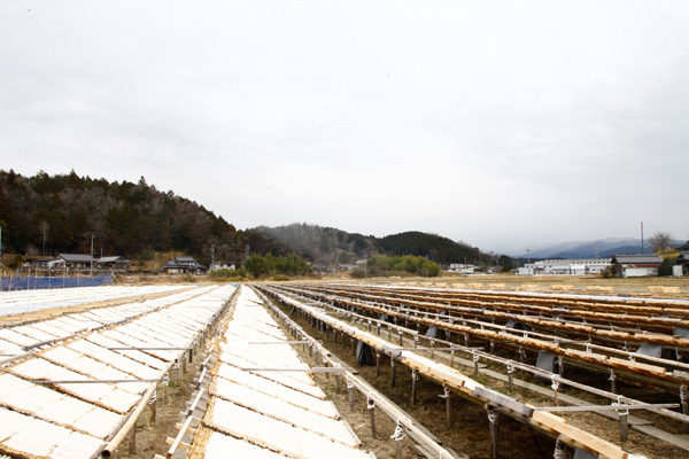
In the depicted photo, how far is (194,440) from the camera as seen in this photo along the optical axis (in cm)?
306

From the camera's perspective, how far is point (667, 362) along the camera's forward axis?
5488mm

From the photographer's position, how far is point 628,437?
5.22 m

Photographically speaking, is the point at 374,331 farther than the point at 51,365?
Yes

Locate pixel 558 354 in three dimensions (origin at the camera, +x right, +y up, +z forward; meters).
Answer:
(3.65, -2.12, 7.06)

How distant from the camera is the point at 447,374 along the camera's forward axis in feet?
18.2

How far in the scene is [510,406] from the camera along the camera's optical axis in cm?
419

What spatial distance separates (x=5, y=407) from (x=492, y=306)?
13.6 meters

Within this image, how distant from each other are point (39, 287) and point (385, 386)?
40.7 meters

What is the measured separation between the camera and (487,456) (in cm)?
546

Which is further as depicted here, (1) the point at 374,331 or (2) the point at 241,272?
(2) the point at 241,272

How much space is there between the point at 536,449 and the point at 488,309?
9.24m

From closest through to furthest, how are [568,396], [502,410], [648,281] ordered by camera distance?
[502,410]
[568,396]
[648,281]

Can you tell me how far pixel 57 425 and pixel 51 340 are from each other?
3.19 metres

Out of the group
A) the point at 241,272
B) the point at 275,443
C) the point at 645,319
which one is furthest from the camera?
the point at 241,272

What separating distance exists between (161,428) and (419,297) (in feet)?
54.9

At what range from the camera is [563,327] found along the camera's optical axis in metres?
9.08

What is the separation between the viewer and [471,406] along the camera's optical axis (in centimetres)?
764

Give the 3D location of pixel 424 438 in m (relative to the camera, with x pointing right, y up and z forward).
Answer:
(0.67, -1.77, 3.50)

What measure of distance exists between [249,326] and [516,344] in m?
6.09

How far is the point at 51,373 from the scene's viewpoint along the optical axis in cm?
535

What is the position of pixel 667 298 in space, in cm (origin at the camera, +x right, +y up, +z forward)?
(1239, -266, 1589)

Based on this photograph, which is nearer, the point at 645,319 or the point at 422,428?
the point at 422,428
